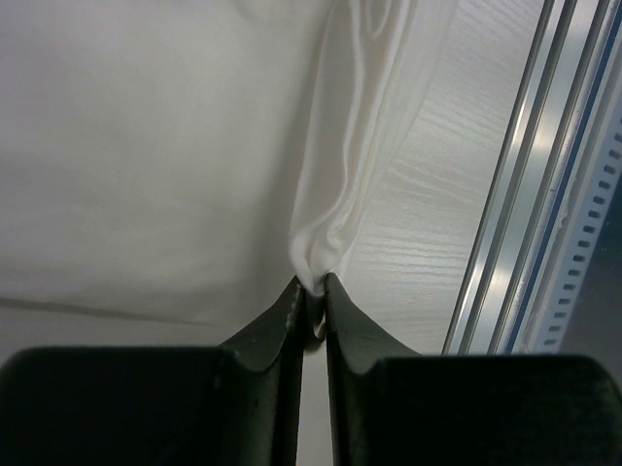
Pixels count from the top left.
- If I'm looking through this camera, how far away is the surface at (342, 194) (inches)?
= 6.1
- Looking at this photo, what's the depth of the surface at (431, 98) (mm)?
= 179
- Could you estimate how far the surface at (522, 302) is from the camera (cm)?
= 25.4
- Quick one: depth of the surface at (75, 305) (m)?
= 0.128
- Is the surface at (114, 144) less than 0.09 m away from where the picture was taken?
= nope
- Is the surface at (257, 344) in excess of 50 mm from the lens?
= yep
